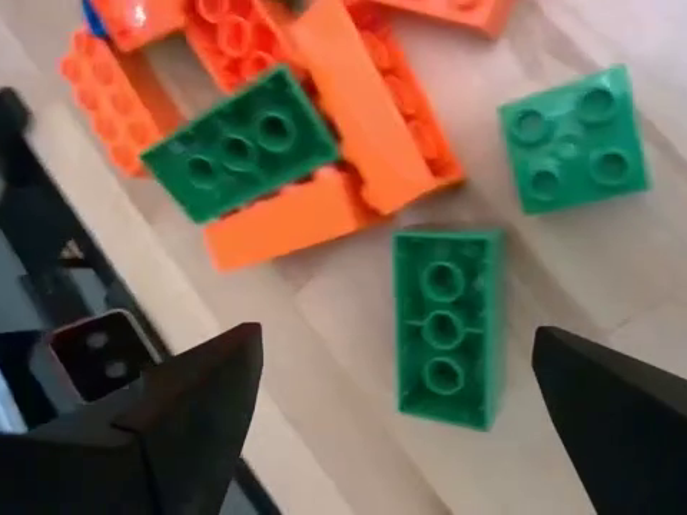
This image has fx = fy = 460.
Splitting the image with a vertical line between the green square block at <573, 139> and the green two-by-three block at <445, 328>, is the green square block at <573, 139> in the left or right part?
right
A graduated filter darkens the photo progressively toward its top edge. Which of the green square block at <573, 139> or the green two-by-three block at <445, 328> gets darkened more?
the green square block
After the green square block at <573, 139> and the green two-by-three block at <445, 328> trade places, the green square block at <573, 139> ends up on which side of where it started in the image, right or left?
left
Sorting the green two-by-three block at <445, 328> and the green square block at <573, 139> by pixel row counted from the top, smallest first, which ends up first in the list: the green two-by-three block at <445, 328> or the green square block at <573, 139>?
the green square block
